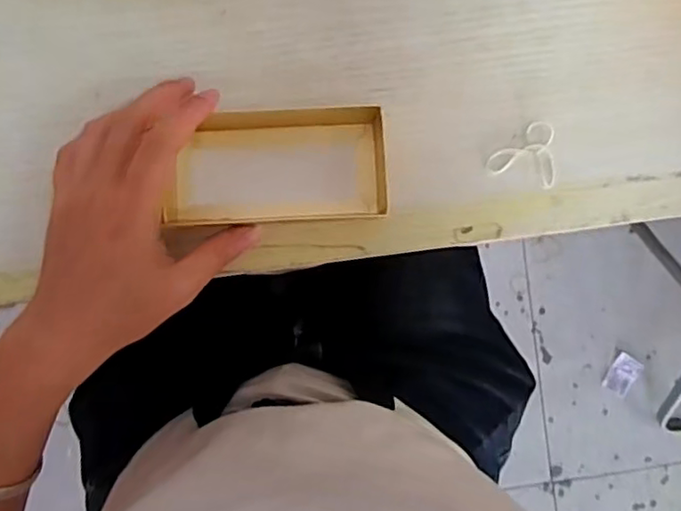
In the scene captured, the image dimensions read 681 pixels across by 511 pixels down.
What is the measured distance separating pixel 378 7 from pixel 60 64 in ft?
0.587

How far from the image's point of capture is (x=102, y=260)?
0.297 metres

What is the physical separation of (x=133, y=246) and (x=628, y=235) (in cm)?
100.4

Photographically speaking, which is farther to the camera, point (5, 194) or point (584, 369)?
point (584, 369)

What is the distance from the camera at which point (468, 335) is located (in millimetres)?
579

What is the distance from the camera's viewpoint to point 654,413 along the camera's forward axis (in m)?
1.143

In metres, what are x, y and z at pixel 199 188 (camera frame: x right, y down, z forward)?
(-0.078, -0.037, 0.350)

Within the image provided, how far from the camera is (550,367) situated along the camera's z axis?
1132mm

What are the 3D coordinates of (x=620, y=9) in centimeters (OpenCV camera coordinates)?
(16.2, -14.2, 37.0)

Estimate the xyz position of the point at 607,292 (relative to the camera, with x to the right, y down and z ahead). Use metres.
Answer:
(0.466, 0.064, 1.123)

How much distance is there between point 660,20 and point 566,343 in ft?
2.755

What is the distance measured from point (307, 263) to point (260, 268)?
0.027 meters

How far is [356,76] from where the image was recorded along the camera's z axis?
1.169 feet

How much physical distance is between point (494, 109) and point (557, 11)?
0.222 feet

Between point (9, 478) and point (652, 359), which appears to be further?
point (652, 359)

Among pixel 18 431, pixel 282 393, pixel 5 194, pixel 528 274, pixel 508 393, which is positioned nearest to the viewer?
pixel 18 431

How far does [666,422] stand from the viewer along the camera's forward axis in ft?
3.602

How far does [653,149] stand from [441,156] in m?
0.127

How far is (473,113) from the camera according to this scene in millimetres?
365

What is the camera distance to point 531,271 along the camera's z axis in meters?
1.114

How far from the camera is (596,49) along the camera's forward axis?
370 millimetres

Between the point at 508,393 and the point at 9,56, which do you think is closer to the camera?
the point at 9,56

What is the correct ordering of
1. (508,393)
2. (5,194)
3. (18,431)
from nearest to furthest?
(18,431)
(5,194)
(508,393)
